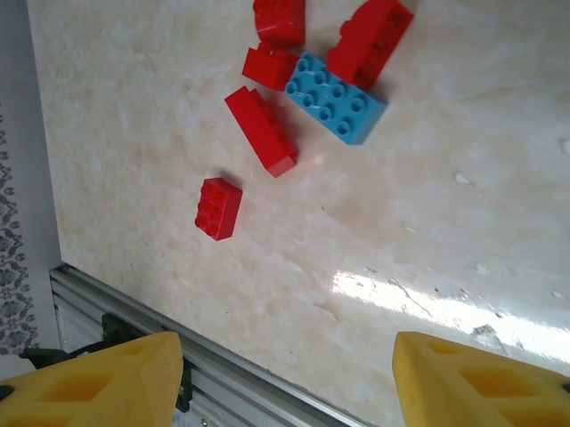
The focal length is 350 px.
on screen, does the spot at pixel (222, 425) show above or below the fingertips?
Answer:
Below
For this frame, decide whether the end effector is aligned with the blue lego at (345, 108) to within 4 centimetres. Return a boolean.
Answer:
False
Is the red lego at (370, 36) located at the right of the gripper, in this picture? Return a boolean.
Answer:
True
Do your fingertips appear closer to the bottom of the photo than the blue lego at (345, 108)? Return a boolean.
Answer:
True
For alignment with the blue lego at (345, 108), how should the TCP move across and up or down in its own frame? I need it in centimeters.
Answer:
3.7 centimetres right; 3.8 centimetres up
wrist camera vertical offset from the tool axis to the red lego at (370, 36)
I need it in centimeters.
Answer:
7.9 centimetres up
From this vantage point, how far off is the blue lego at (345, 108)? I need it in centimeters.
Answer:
21.9 centimetres
